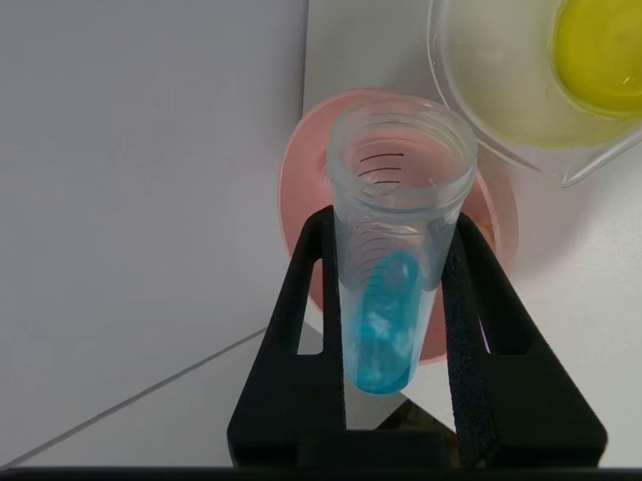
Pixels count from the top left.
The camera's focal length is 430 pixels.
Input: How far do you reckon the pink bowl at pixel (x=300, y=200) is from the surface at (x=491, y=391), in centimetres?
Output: Just about 22.1 centimetres.
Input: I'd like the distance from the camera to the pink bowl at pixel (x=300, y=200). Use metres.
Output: That's 0.281 metres.
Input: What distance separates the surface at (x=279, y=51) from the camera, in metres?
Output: 0.308 metres, roughly.
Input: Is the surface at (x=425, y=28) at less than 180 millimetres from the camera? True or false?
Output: false
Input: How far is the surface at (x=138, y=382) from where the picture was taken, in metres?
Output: Close to 0.339 metres.
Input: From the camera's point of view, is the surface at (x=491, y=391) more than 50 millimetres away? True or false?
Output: true
